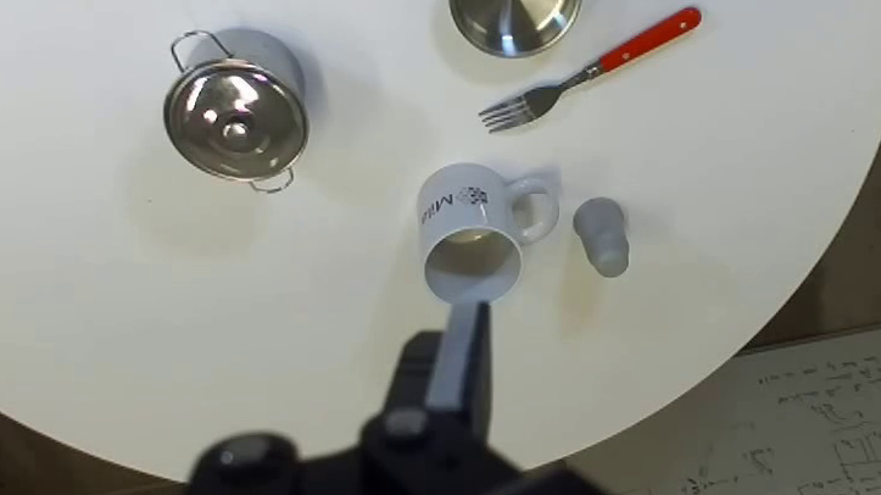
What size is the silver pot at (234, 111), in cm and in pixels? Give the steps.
Actual size ~ 11.1 cm
Opposite edges: (228, 179), (247, 30)
Apparent size = sqrt((247 - 228)**2 + (179 - 30)**2) = 150 px
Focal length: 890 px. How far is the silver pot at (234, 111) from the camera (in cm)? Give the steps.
Depth = focal length * actual size / apparent size = 890 * 11.1 / 150 = 65.9 cm
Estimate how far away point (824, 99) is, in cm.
76.5
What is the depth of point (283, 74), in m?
0.624
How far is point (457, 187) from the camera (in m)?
0.712
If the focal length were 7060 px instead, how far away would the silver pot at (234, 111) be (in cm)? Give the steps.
Depth = focal length * actual size / apparent size = 7060 * 11.1 / 150 = 522.4 cm
